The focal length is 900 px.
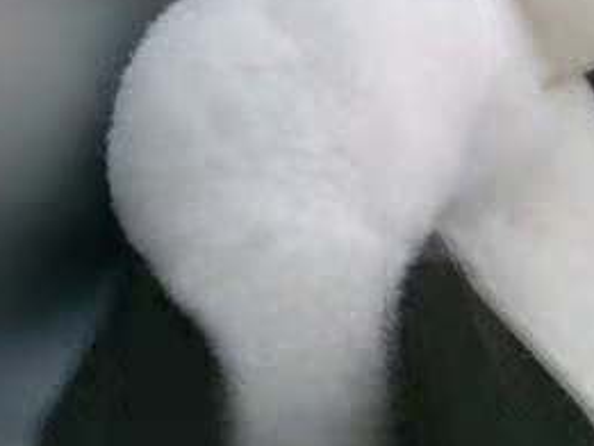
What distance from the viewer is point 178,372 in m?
0.065

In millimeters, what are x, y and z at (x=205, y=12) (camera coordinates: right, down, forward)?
(-8, -18, 76)

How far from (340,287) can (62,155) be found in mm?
30

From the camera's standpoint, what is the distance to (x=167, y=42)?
0.075 meters

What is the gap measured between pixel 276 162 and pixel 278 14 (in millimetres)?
14

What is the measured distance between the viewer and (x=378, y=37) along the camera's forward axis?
0.256 feet

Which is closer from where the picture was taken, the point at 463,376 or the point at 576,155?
the point at 463,376

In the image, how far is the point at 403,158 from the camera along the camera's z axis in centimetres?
7.6

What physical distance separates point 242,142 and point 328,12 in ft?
0.050

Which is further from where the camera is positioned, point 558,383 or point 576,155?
point 576,155

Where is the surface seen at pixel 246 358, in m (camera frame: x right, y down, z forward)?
(-0.004, 0.010, 0.067)

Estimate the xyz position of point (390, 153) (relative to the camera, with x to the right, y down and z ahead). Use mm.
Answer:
(7, -6, 75)

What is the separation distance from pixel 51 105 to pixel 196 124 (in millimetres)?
16

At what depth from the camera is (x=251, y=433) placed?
67 mm

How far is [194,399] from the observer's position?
64 mm

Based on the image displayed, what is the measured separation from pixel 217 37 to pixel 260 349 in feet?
0.085

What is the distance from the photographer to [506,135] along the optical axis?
0.095 meters

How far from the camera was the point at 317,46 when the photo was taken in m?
0.075

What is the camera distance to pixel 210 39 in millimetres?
74
